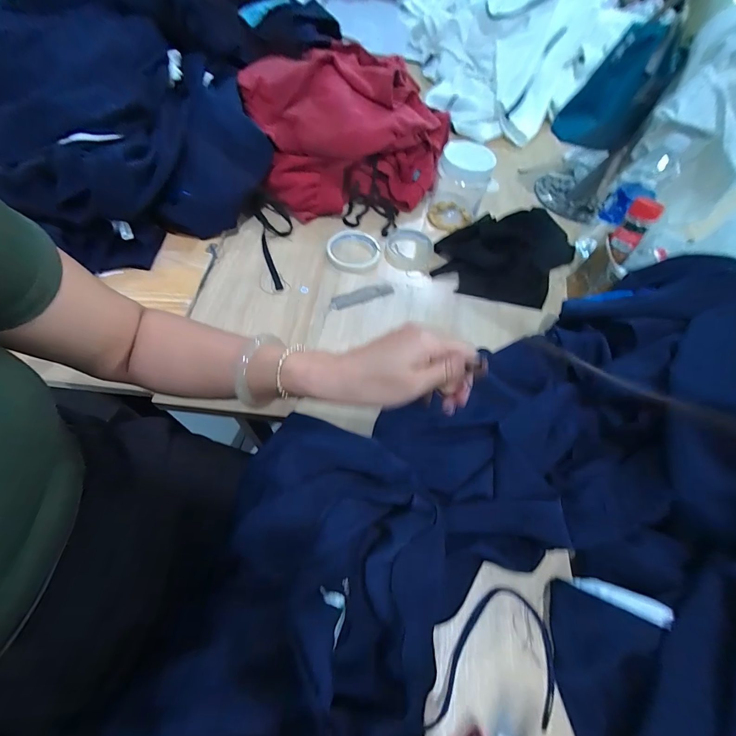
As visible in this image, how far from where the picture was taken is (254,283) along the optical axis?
56.2 centimetres

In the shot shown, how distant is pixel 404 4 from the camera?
116.8cm

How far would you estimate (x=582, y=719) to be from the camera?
0.28 m

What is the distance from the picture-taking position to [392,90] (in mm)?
627

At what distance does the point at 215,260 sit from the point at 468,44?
86.8cm

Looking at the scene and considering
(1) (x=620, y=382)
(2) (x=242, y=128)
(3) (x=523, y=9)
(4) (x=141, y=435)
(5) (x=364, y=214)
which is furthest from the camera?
(3) (x=523, y=9)

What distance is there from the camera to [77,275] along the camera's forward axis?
0.895 feet

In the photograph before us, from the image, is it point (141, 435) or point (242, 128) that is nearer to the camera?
point (141, 435)

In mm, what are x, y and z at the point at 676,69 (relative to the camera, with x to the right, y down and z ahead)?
(486, -471, 534)

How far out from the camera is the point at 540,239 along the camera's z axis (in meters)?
0.62

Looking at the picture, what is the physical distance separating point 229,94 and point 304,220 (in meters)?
0.24

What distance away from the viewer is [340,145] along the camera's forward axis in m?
0.60

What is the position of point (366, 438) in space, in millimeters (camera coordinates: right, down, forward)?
(-1, 75, 356)

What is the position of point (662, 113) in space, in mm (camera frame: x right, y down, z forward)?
(429, -370, 492)

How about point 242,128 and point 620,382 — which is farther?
point 242,128

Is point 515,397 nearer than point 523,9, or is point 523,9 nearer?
point 515,397

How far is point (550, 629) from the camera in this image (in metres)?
0.32

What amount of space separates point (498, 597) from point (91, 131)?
79.8cm

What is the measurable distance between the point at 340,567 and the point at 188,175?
0.59m

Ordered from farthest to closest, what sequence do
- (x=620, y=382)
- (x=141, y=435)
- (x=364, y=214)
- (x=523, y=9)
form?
(x=523, y=9)
(x=364, y=214)
(x=141, y=435)
(x=620, y=382)

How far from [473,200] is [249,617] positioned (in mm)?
749

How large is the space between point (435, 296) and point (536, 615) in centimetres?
41.7

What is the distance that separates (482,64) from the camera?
0.88 m
